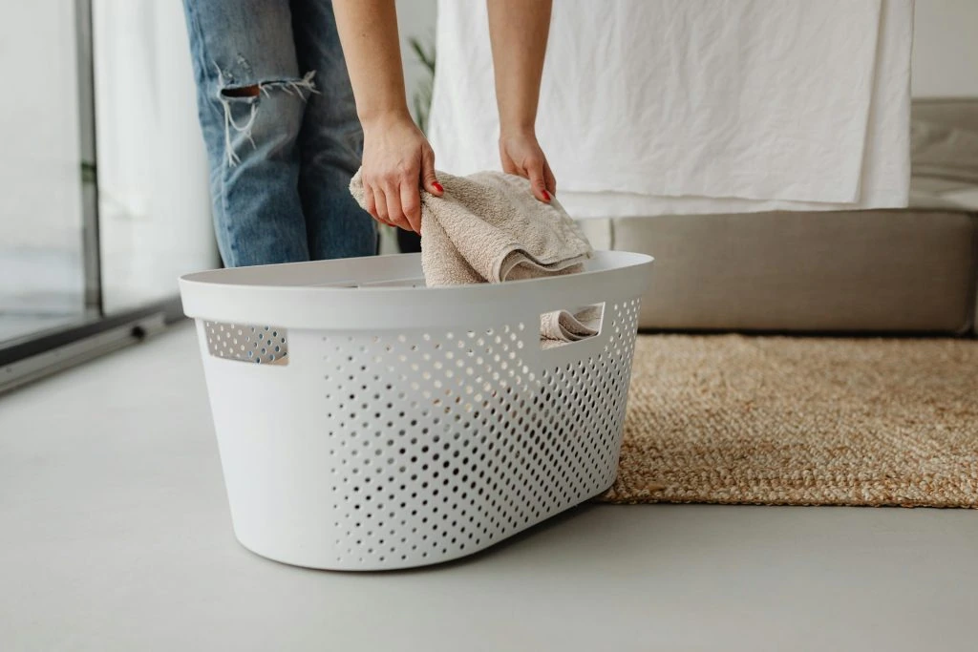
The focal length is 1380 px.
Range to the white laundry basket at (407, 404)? Approx. 1.46 m
